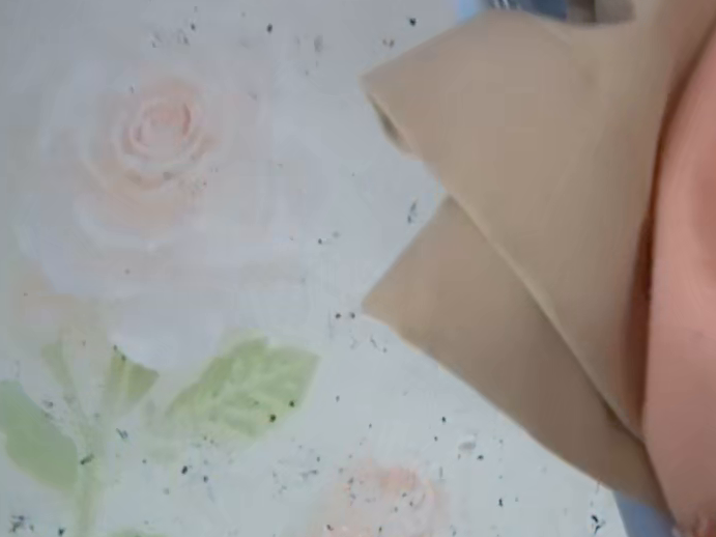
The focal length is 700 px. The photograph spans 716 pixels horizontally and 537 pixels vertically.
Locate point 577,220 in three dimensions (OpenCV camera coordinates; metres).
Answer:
(0.032, -0.007, 0.099)

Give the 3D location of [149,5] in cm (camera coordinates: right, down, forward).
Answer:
(-6.5, -8.4, 29.3)

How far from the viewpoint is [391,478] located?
21.2cm

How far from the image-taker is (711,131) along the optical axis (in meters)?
0.096

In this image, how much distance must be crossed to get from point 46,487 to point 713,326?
23.9cm

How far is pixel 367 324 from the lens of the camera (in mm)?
227

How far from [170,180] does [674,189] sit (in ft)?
0.671

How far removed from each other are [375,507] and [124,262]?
0.119m

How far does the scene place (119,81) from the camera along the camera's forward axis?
0.956 ft

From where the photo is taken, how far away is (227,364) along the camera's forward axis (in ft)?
0.808

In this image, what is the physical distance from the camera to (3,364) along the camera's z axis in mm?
287

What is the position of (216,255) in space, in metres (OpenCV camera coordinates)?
(-0.041, -0.002, 0.257)

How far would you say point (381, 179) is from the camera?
235mm

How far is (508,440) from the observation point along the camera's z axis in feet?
0.649

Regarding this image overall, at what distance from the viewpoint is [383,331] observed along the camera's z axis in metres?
0.224

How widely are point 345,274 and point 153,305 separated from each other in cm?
6.8

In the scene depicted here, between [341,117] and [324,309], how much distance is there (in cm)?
5.9
